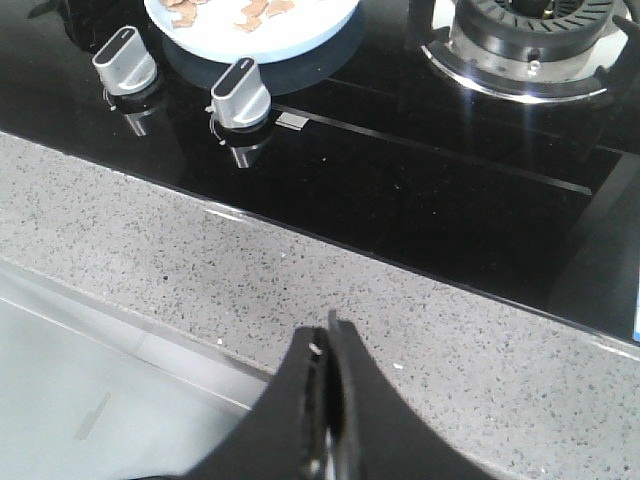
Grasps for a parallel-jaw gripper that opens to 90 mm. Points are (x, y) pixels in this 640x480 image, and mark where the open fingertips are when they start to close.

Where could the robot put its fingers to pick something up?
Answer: [[95, 109], [166, 47]]

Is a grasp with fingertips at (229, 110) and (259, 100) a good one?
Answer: No

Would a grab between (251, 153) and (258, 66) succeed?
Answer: Yes

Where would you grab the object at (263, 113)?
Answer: [[224, 157], [269, 68]]

